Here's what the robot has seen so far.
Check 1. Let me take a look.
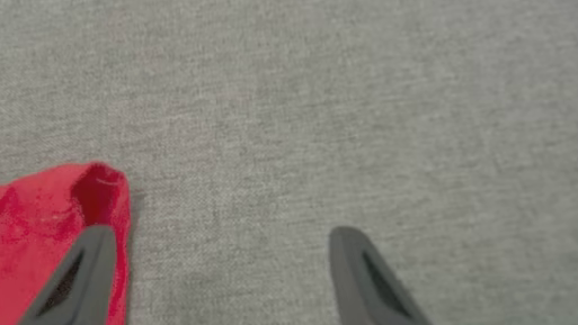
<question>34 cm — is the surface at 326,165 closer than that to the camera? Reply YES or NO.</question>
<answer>YES</answer>
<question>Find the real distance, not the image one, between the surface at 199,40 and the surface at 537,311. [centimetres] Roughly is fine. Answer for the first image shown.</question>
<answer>The real-world distance between the surface at 199,40 and the surface at 537,311 is approximately 13 cm.</answer>
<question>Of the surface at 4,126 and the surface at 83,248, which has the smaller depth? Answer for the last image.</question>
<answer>Of the two, the surface at 4,126 and the surface at 83,248, the one nearest the camera is the surface at 83,248.</answer>
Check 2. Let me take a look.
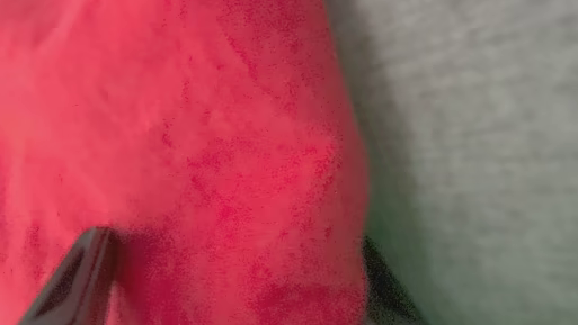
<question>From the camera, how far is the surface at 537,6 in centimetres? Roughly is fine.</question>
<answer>In camera coordinates, the surface at 537,6 has a depth of 6 cm.</answer>
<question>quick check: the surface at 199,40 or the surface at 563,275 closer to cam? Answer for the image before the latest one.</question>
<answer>Depth-wise, of the surface at 199,40 and the surface at 563,275, the nearer is the surface at 563,275.</answer>
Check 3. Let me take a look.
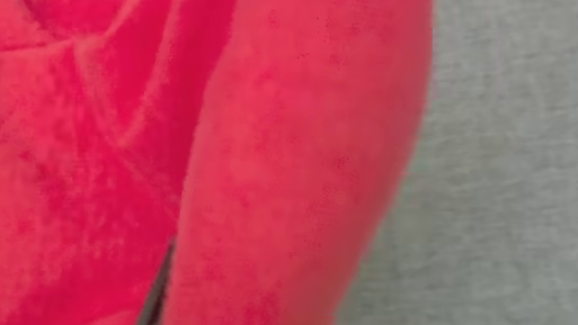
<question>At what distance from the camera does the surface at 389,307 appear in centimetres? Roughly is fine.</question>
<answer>The distance between the lens and the surface at 389,307 is 15 cm.</answer>
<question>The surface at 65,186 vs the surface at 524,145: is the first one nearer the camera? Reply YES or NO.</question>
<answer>YES</answer>
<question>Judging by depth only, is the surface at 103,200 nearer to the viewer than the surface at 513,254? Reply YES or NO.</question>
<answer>YES</answer>
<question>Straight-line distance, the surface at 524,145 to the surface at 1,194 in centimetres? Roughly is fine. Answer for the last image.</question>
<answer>Straight-line distance, the surface at 524,145 to the surface at 1,194: 14 cm.</answer>
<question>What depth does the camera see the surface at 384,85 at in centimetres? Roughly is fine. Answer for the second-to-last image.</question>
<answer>From the lens, the surface at 384,85 is about 8 cm away.</answer>
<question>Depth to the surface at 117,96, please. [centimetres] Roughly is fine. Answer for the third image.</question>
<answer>From where the picture was taken, the surface at 117,96 is about 13 cm away.</answer>
